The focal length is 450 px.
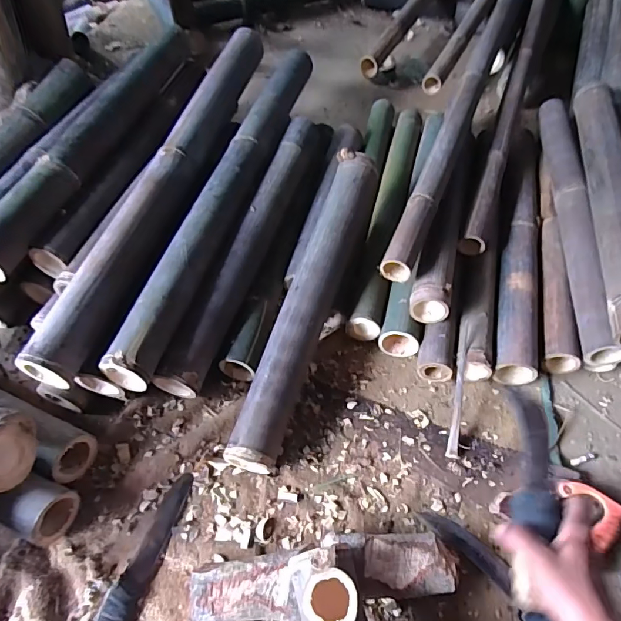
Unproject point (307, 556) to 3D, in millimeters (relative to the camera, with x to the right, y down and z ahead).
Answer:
(-3, 281, 484)

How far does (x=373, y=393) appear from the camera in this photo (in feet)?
2.427

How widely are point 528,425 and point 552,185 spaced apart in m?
0.593

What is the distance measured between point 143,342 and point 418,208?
1.585 feet

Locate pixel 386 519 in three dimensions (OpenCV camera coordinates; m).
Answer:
(0.109, 0.300, 0.613)

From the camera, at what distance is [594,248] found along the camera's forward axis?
748 millimetres

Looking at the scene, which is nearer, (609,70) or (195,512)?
(195,512)

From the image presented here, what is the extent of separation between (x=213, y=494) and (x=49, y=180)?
59.8cm

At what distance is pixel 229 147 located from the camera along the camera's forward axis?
2.915 ft

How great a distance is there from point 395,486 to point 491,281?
0.404 m

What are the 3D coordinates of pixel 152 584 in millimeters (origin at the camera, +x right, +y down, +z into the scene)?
(-212, 367, 569)

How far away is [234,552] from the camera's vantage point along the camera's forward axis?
23.28 inches

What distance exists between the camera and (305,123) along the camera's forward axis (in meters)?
0.962

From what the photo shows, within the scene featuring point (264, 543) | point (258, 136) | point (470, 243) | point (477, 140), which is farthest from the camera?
point (477, 140)

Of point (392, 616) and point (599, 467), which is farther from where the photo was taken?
point (599, 467)

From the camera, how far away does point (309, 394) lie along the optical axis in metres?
0.742

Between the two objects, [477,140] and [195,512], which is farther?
[477,140]

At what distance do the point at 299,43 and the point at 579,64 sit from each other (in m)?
0.785

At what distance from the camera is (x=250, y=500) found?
2.090ft

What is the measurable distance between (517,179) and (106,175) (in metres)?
0.807

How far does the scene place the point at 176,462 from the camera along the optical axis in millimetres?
671

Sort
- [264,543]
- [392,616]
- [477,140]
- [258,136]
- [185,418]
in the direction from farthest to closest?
[477,140], [258,136], [185,418], [264,543], [392,616]

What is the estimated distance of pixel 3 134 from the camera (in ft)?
3.210
